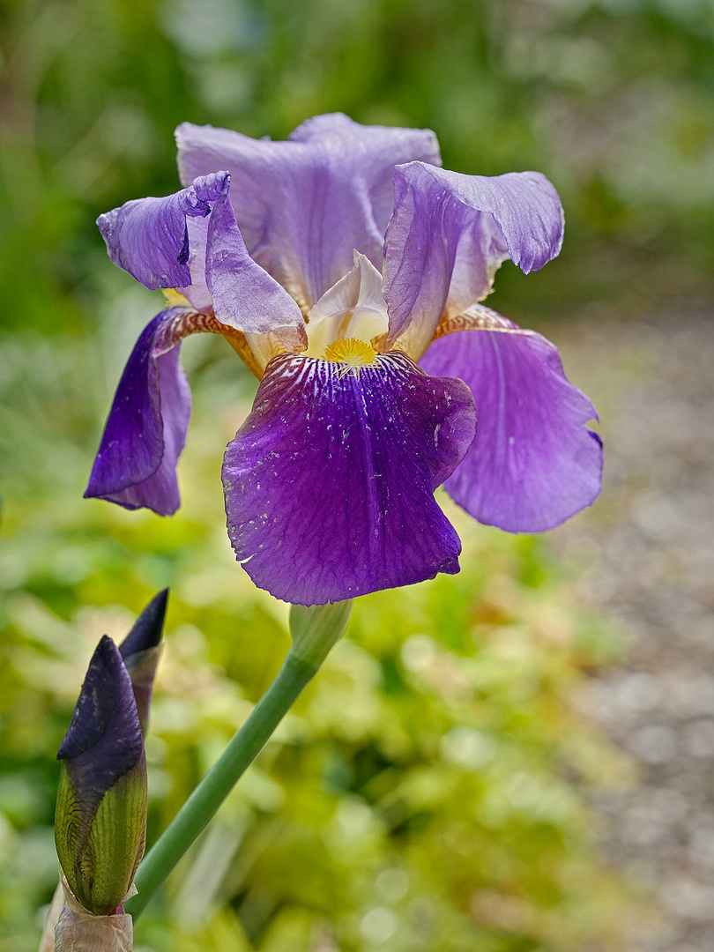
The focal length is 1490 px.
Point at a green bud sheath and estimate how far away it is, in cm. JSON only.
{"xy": [103, 787], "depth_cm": 27.4}
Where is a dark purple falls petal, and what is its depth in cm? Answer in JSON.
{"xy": [345, 477], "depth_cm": 28.3}
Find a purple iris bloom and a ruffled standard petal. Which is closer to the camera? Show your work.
Purple iris bloom: at (347, 354), depth ~ 31.2 cm
Ruffled standard petal: at (308, 192), depth ~ 34.6 cm
Depths: 31.2 < 34.6
Closer to the camera: purple iris bloom
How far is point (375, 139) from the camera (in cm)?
35.1
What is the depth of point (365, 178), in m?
0.347
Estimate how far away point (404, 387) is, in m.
0.294
